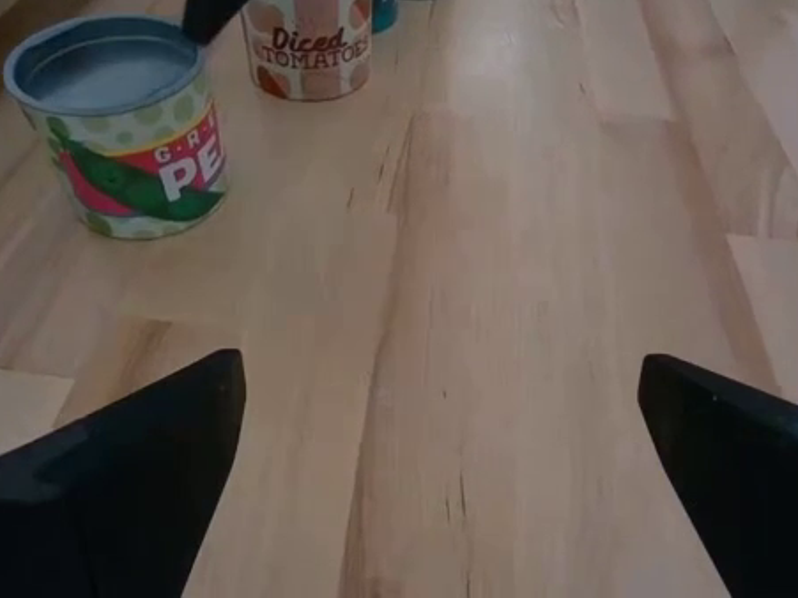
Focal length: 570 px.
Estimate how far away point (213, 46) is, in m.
0.31
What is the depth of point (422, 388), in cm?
19.0
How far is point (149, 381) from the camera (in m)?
0.18
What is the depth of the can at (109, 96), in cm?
21.0
